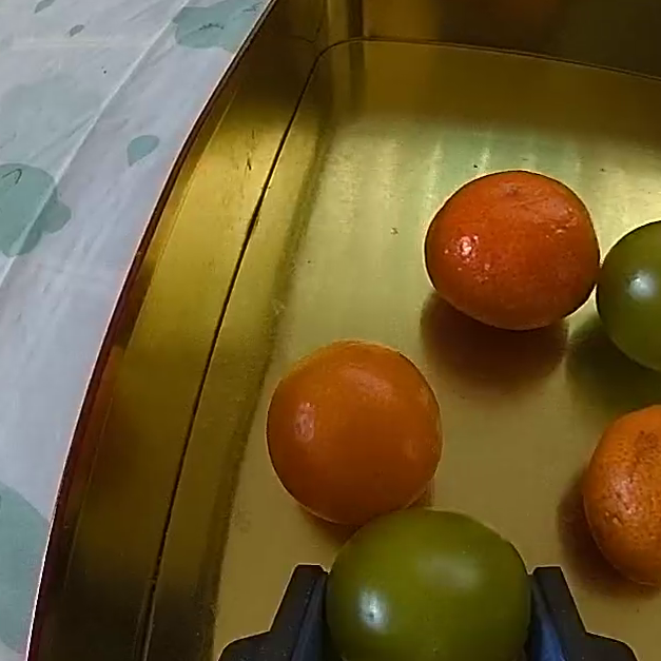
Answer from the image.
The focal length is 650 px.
I'm wondering whether the orange at column 512, row 242 is less wide than 7.5 centimeters.
=> Yes
Which is at less depth: the green tomato at column 430, row 599 or the orange at column 512, row 242?
=> That's the green tomato.
